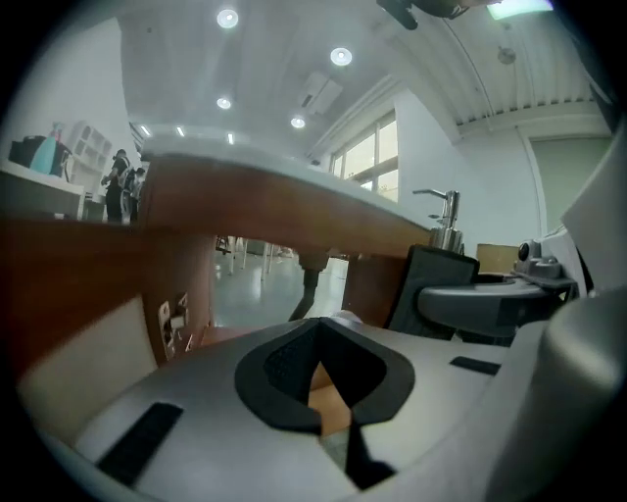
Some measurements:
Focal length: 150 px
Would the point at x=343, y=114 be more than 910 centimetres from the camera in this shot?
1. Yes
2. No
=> 2
